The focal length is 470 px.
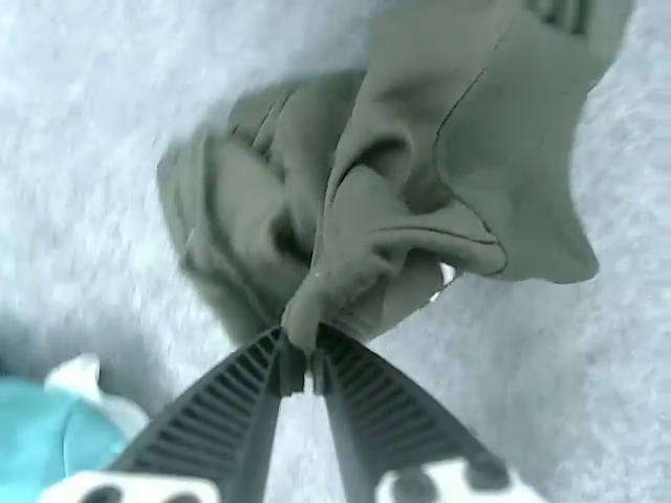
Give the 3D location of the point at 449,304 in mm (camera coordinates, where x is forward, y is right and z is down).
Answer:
(245, 60, 27)

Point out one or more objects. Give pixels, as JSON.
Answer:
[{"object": "crumpled dark-olive fabric shirt", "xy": [419, 200]}]

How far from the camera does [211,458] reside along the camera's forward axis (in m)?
0.08

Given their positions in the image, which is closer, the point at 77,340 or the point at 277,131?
the point at 277,131

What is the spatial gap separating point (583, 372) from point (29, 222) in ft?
1.00

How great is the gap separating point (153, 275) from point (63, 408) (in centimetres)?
7.9

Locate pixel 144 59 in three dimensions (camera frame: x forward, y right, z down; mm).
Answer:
(242, -96, -98)

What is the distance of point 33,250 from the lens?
262 mm

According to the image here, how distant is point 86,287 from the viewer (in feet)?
0.86

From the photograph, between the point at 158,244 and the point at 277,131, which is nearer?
the point at 277,131

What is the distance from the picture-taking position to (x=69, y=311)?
0.27 m

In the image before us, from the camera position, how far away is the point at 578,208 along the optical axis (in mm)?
230

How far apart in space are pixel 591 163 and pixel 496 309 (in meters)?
0.08

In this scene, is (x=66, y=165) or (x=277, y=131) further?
(x=66, y=165)

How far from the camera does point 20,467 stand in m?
0.20

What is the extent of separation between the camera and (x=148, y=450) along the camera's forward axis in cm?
8.3

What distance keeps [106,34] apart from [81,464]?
0.676 ft

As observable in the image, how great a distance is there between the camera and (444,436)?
0.09 meters
